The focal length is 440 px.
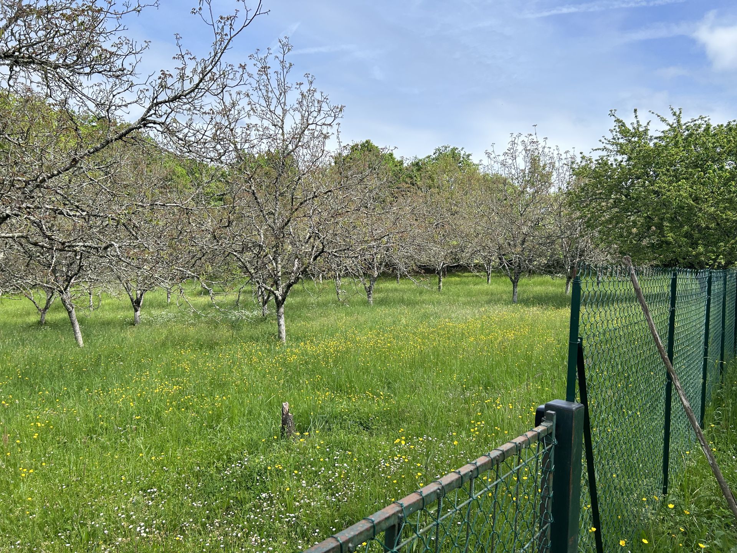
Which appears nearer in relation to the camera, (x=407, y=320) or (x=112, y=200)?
(x=112, y=200)

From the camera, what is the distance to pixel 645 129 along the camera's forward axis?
64.5 feet

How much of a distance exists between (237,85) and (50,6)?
1878 mm

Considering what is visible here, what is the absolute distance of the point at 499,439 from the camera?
15.5 ft

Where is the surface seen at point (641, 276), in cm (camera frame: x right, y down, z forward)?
(190, 0, 305)

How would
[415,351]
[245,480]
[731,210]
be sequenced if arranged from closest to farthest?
[245,480], [415,351], [731,210]

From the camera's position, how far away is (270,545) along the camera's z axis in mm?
3402

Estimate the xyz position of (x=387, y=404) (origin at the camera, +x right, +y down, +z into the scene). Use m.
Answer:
(0.25, 1.75, 5.99)

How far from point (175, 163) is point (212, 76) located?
154 inches

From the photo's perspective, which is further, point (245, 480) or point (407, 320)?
point (407, 320)

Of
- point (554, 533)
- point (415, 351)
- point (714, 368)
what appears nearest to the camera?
point (554, 533)

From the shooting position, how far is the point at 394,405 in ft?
19.4

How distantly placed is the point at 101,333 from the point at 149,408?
837cm

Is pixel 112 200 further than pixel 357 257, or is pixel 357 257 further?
pixel 357 257

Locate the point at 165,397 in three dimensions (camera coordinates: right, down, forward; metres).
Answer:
(-3.05, 1.82, 6.58)

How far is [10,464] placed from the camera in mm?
4730

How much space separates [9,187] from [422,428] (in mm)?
5285

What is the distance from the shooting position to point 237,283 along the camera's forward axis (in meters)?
14.6

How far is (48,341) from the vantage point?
39.1ft

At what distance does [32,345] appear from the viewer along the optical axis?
36.9 feet

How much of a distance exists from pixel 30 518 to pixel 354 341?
6815 millimetres

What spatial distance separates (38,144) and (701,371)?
26.3 feet

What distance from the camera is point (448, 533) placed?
2080 mm
